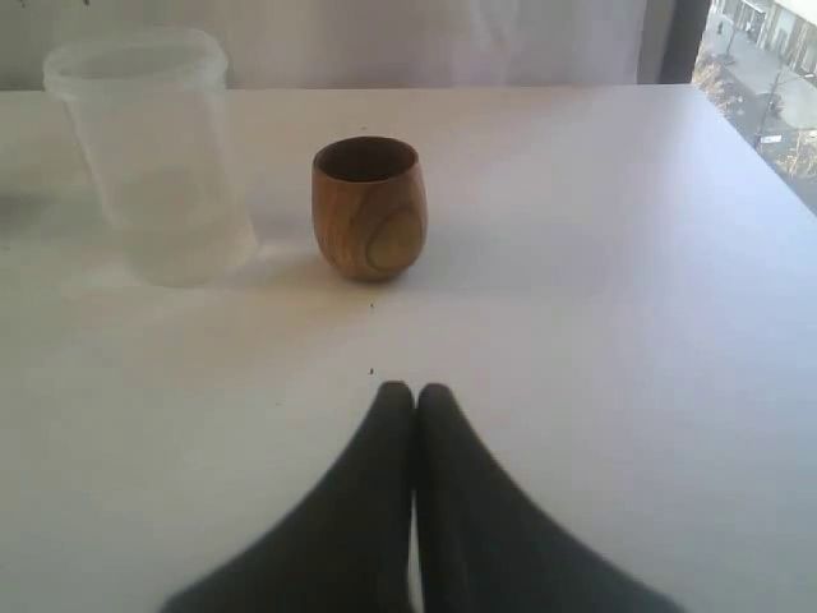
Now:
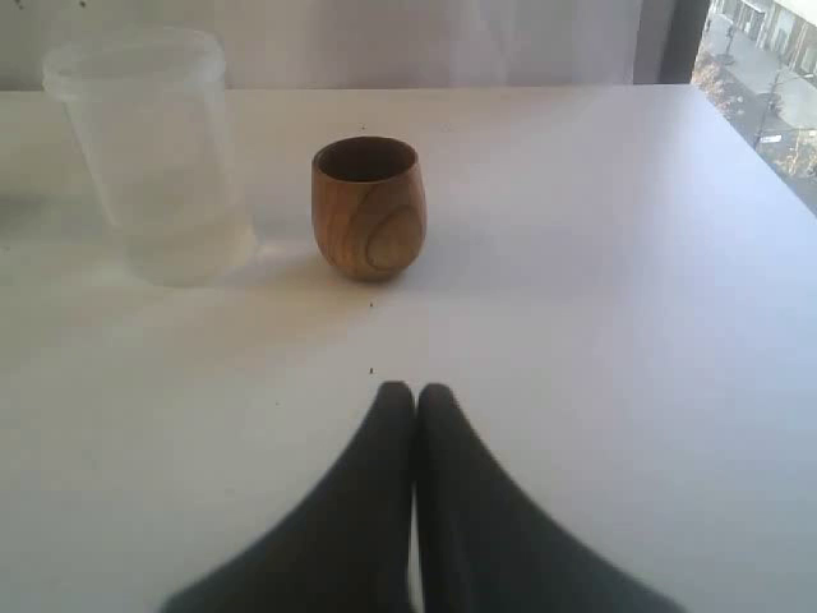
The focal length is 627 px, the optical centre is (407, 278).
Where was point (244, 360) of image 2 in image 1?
[244, 361]
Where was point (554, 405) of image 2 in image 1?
[555, 406]
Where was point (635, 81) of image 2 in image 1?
[638, 80]
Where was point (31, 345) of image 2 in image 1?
[31, 345]
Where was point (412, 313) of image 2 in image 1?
[413, 314]
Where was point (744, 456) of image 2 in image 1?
[745, 458]
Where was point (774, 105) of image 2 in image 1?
[774, 105]
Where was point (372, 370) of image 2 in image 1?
[372, 371]
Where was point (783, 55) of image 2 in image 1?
[783, 55]
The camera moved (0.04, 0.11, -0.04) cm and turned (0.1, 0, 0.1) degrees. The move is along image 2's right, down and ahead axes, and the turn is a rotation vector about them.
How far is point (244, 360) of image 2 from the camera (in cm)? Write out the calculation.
In image 1: (244, 361)
Lens distortion: small
Without the rotation = (244, 361) rotated by (-0.1, 0, -0.1) degrees = (244, 362)
Disparity in y = 362 - 360 = 2 px, too small to triangulate
Depth by eye ≈ 39.7 cm
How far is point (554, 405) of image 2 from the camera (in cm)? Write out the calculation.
In image 1: (555, 406)
Lens distortion: small
Without the rotation = (555, 406) rotated by (-0.1, 0, -0.1) degrees = (555, 407)
Disparity in y = 407 - 405 = 2 px, too small to triangulate
Depth by eye ≈ 36.2 cm
